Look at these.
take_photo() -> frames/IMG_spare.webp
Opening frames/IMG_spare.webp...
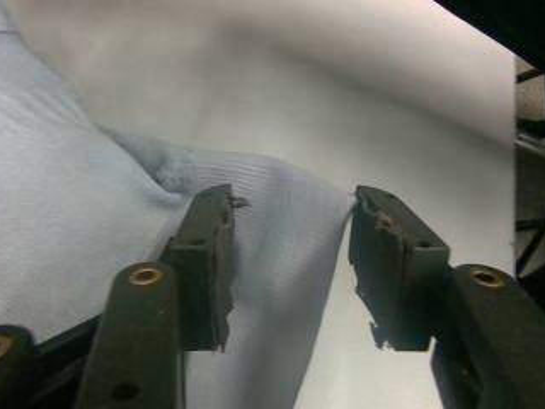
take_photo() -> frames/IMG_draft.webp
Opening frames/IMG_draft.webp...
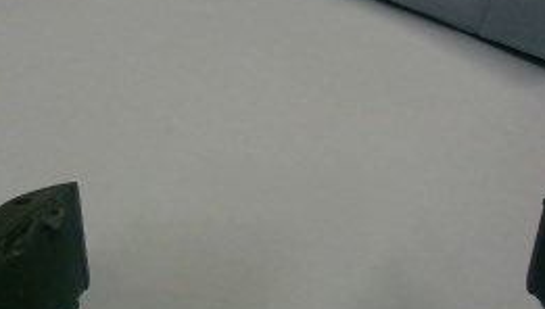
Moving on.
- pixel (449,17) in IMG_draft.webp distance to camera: 10.7 inches
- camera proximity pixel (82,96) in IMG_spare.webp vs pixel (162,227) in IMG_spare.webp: pixel (162,227) in IMG_spare.webp
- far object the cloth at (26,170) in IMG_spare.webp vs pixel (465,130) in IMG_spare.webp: pixel (465,130) in IMG_spare.webp
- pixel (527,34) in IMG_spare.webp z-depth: 6.3 inches
